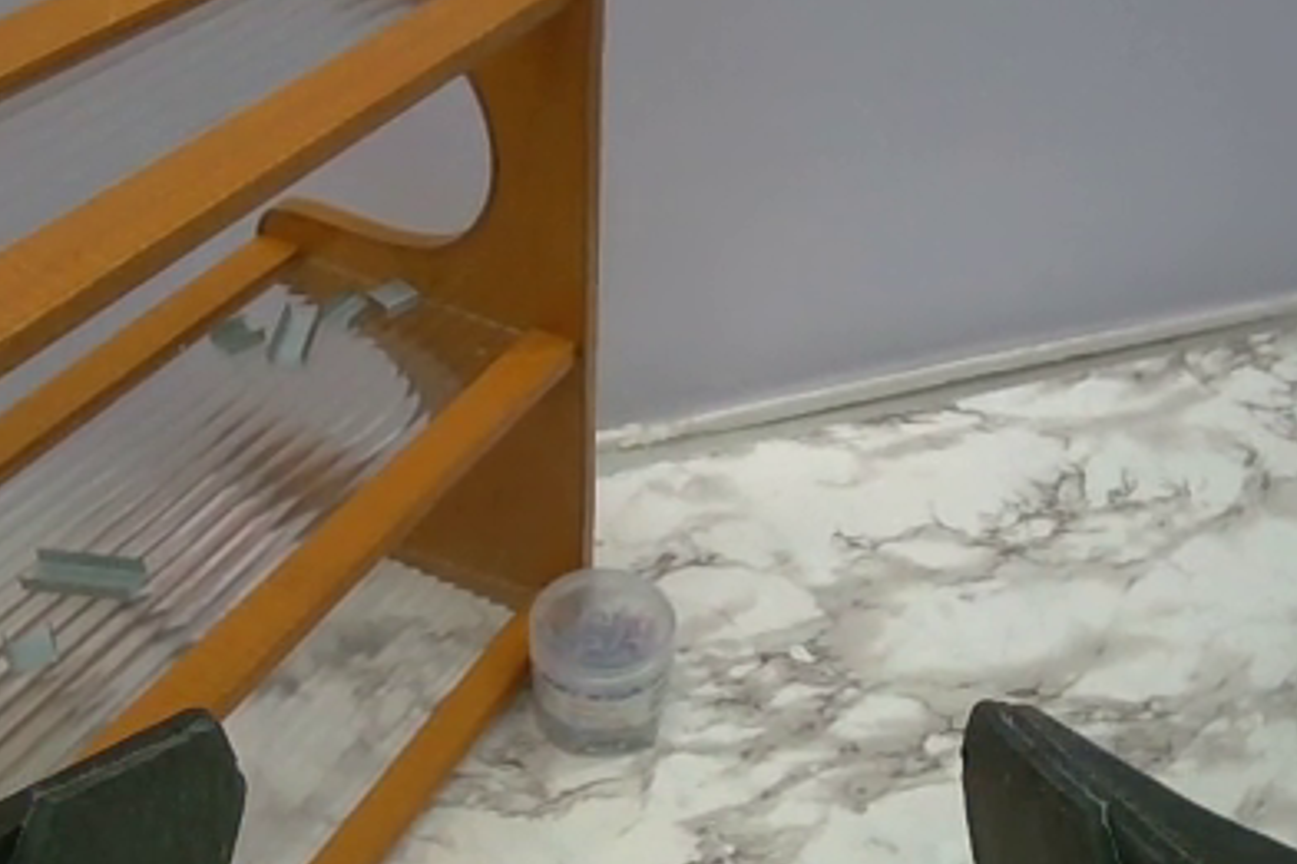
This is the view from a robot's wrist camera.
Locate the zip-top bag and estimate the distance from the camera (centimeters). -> no zip-top bag in view
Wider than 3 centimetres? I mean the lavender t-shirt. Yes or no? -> no lavender t-shirt visible
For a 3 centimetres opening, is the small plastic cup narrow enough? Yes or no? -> no
